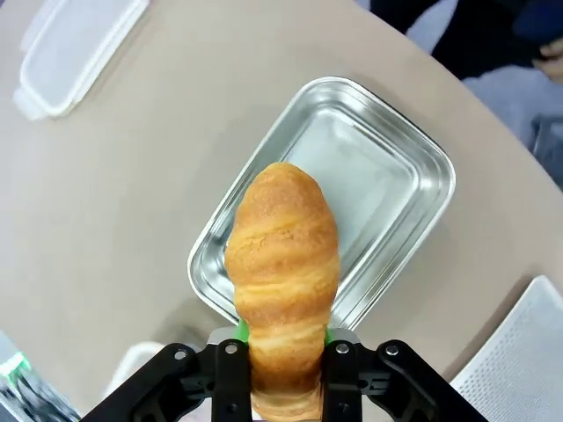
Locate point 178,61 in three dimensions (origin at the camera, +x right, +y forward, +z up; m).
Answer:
(-0.095, 0.257, 0.142)

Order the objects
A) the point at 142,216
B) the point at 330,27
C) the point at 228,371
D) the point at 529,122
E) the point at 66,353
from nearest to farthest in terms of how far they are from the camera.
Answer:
the point at 228,371, the point at 330,27, the point at 142,216, the point at 66,353, the point at 529,122

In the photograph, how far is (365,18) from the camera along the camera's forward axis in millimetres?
235

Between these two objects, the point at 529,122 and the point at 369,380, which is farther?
the point at 529,122

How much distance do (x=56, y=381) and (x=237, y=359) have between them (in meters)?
0.433

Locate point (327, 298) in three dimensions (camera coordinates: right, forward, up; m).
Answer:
(0.016, 0.106, -0.028)

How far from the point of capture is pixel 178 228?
0.909 feet

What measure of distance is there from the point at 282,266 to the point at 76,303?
323 mm

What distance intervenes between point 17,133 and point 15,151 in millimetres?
23

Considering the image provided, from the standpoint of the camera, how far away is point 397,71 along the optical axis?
9.43 inches

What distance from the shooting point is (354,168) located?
253 millimetres

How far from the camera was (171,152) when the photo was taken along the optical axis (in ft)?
0.880

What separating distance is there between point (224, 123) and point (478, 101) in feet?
0.749

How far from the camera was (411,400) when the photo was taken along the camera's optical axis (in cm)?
8.3

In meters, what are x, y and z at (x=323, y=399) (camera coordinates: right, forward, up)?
(0.012, 0.080, -0.052)

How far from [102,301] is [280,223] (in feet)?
0.947

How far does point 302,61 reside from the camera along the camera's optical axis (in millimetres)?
247

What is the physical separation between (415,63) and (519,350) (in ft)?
1.036

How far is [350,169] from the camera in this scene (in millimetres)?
254

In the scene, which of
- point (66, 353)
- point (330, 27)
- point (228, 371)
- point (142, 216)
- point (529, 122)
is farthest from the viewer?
point (529, 122)

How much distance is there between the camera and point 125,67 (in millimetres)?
262

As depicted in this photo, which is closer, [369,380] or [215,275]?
[369,380]
